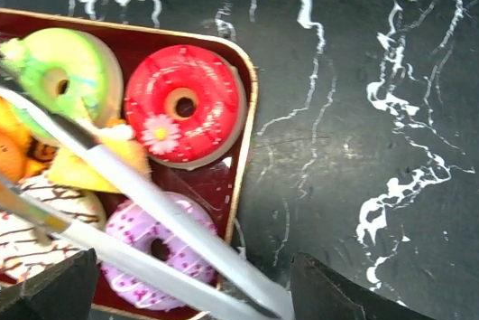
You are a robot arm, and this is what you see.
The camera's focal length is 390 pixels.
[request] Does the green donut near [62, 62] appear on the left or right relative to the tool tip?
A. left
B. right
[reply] A
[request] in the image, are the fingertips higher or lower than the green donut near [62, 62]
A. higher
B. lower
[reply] B
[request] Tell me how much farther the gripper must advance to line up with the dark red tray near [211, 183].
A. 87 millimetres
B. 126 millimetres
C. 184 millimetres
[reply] A
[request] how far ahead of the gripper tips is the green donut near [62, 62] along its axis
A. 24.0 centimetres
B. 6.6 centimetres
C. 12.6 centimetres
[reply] C
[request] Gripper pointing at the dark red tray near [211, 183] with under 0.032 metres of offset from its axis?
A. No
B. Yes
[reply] A
